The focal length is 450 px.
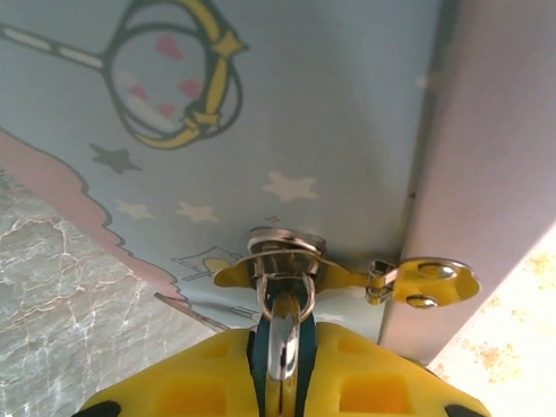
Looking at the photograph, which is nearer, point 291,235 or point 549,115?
point 549,115

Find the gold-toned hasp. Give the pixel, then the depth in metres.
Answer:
(421, 280), 0.071 metres

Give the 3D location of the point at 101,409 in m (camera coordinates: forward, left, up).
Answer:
(0.062, 0.024, -0.028)

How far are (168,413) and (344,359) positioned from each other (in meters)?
0.030

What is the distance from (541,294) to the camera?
58.4 centimetres

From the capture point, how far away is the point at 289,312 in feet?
0.216

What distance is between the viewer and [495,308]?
60.3 cm

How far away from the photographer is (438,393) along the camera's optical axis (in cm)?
6.7

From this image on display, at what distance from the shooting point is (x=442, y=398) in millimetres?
66

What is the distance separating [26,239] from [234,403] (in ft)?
0.337

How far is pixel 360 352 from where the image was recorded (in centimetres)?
7.8

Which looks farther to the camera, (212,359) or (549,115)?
(212,359)

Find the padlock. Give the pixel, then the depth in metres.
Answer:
(282, 329), 0.064 metres

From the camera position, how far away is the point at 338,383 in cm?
7.0

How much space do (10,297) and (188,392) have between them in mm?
102

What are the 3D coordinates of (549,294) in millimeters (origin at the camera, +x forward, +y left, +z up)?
(580, -352, -110)

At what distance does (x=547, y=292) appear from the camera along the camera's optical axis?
1.906ft

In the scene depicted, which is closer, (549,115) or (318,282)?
(549,115)

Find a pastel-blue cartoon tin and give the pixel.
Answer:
(87, 39)
